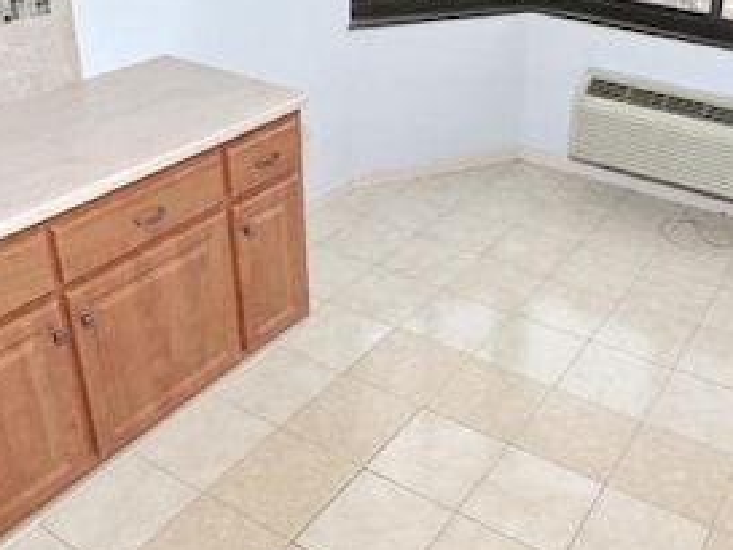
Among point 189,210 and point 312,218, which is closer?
point 189,210

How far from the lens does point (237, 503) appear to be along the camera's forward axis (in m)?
2.33

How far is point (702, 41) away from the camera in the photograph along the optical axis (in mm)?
3394

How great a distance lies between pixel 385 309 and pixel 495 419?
69 centimetres

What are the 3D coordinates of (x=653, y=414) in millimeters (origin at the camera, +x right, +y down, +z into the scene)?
(890, 428, 2524)

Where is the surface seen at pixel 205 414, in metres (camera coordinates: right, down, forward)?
(-0.45, 0.40, 2.63)

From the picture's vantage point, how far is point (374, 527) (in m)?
2.23

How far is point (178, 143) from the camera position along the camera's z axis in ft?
7.32

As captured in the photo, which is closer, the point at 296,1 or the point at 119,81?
the point at 119,81

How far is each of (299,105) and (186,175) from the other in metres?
0.44

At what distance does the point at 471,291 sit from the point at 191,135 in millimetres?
1303

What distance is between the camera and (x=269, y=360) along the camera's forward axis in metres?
2.84

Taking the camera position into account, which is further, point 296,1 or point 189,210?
point 296,1

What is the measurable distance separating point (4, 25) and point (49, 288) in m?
0.82

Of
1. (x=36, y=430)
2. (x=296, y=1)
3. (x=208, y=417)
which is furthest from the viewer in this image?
(x=296, y=1)

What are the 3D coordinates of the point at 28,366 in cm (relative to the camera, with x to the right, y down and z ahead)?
(-76, 19, 211)

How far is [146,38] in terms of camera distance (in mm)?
2778

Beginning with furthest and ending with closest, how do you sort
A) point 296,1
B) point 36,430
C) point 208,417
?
point 296,1, point 208,417, point 36,430

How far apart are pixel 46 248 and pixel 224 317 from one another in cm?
71

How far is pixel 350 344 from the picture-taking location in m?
2.90

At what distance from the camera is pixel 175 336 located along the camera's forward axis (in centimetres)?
250

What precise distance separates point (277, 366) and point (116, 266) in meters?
0.75

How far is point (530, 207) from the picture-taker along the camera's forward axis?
147 inches
